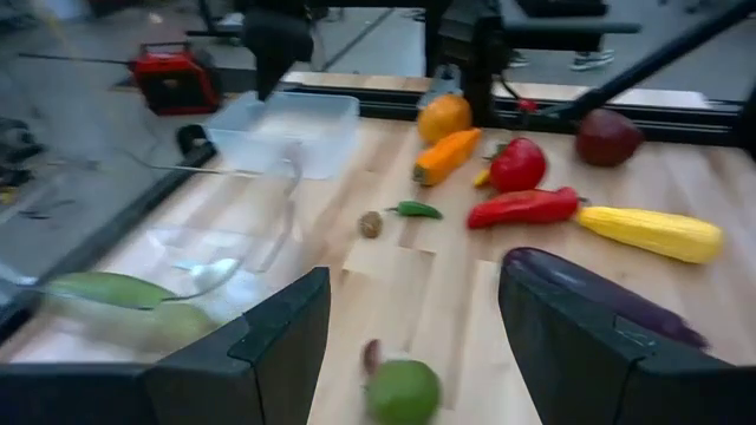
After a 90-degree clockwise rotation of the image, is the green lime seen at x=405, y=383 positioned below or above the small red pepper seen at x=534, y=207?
above
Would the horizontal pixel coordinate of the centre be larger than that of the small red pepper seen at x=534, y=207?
no
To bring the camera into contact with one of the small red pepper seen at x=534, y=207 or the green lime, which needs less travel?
the green lime
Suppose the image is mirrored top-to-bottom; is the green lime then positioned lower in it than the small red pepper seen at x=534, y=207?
no
